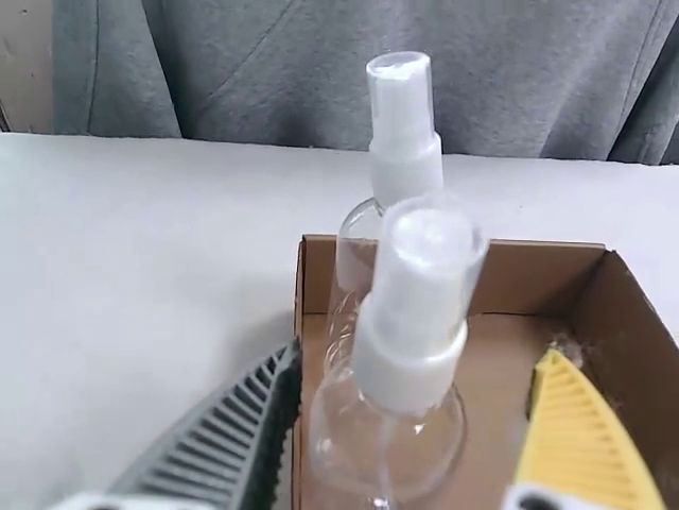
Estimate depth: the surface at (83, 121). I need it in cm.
approximately 46 centimeters
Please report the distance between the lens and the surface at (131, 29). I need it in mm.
approximately 410 millimeters
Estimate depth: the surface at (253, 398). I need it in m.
approximately 0.10 meters
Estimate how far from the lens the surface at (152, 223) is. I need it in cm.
approximately 36 centimeters
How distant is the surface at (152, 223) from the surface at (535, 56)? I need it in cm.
approximately 32 centimeters
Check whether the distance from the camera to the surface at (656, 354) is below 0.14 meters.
no
